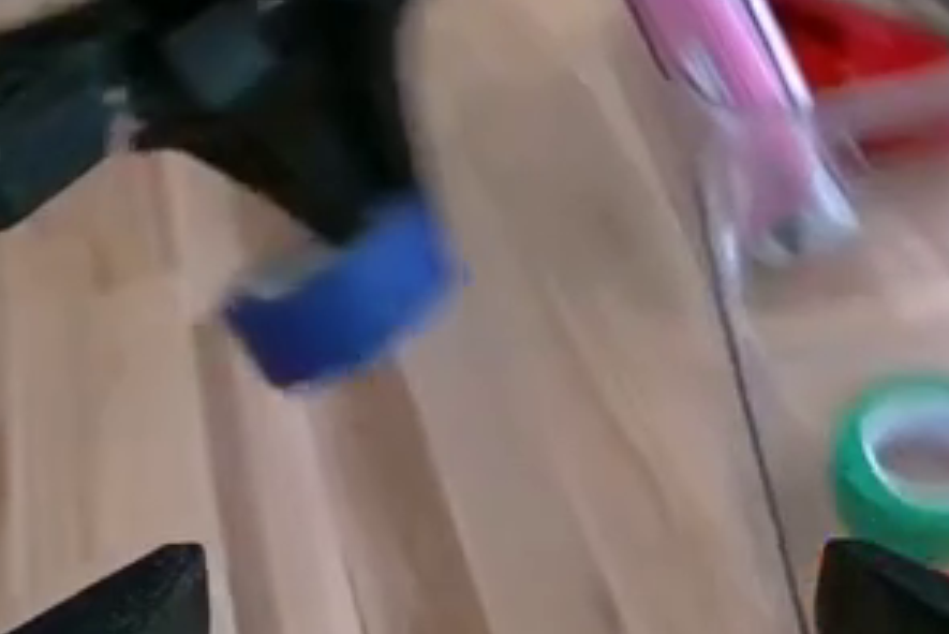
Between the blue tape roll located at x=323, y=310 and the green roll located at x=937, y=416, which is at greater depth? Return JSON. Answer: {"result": "green roll"}
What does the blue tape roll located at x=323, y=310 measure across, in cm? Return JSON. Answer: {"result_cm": 3}
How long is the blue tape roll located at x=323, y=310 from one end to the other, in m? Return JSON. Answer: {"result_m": 0.06}
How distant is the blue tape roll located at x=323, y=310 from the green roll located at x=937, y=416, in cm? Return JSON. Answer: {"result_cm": 22}
